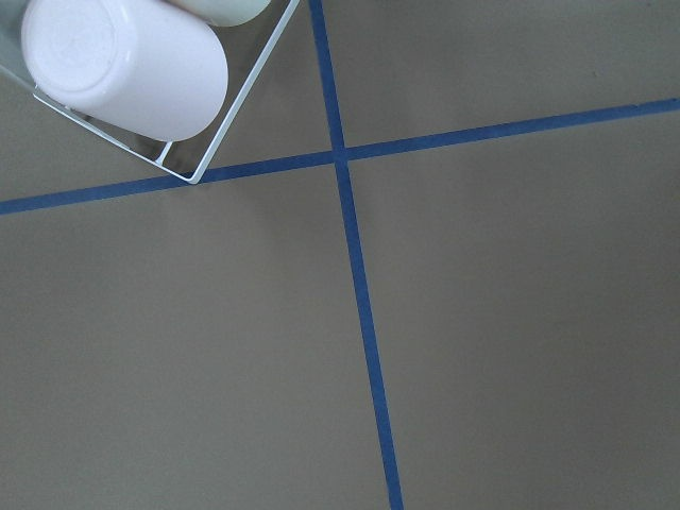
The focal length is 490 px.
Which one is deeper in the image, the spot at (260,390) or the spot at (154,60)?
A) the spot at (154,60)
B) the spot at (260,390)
B)
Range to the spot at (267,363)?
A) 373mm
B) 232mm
A)
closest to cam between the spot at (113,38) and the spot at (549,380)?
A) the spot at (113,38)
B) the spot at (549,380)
A)
